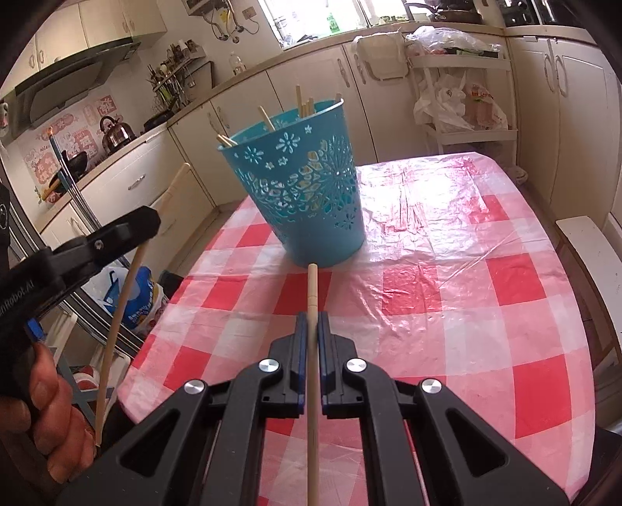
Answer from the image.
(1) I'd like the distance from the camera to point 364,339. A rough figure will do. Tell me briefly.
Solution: Its depth is about 19 cm.
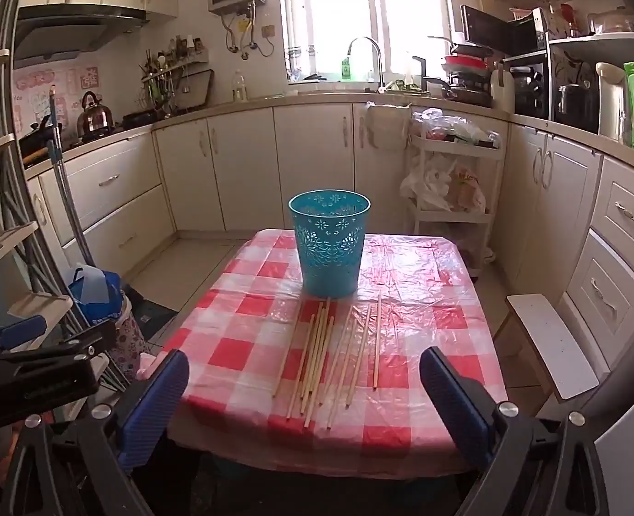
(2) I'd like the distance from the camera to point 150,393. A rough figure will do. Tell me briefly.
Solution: Its depth is about 8 cm.
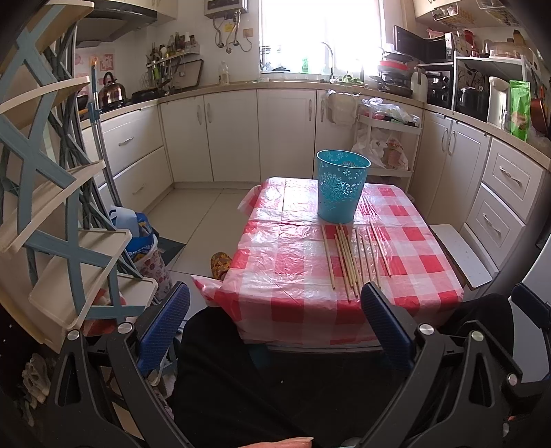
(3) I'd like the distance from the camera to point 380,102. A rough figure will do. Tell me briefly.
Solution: Its depth is about 89 cm.
